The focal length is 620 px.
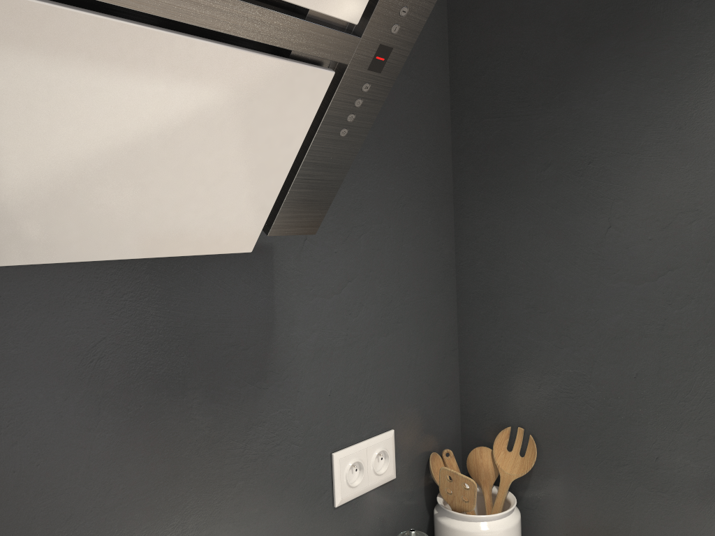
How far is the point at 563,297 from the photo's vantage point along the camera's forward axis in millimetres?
1050

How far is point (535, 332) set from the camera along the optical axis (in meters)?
1.09

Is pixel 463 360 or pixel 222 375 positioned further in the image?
pixel 463 360

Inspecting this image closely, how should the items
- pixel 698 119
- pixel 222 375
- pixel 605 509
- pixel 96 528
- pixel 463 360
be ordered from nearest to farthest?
pixel 96 528 → pixel 222 375 → pixel 698 119 → pixel 605 509 → pixel 463 360

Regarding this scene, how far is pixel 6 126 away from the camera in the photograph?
47 centimetres

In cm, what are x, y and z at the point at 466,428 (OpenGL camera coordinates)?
(21, -31, -120)

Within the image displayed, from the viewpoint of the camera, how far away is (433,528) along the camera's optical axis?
1.14m

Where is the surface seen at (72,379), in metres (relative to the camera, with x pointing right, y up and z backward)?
(-0.30, -0.12, -0.66)

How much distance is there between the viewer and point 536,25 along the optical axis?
105cm

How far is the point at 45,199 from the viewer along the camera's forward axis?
0.53m

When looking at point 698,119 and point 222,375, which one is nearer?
point 222,375

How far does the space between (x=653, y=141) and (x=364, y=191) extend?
45 centimetres

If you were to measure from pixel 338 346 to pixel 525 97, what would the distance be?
0.54 meters

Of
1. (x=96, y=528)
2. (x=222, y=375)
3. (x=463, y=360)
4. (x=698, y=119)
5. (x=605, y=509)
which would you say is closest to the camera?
(x=96, y=528)

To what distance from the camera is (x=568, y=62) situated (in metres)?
1.02

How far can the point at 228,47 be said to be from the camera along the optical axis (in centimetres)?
54

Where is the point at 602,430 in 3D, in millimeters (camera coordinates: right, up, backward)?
(404, -268, -1019)

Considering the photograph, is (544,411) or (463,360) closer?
(544,411)

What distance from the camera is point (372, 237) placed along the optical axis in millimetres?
1016

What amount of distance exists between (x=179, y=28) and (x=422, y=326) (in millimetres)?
714

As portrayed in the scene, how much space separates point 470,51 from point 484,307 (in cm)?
47

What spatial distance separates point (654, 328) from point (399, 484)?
19.3 inches

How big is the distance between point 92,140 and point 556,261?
2.56 feet
